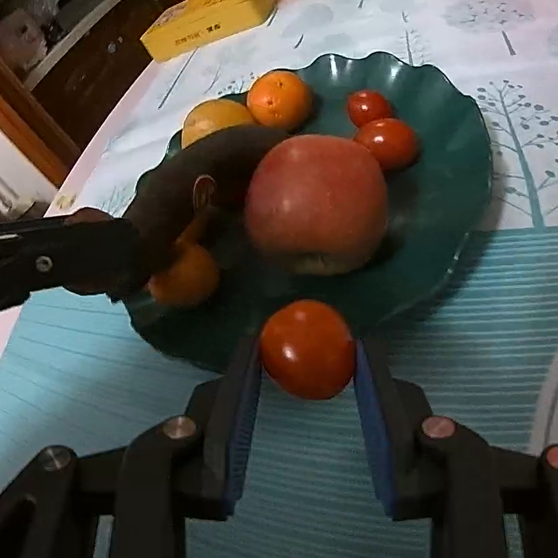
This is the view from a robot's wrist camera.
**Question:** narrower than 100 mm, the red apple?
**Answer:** Yes

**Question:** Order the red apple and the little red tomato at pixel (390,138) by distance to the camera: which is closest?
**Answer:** The red apple is closest.

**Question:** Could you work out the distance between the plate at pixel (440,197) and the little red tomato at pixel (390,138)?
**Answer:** 43 mm

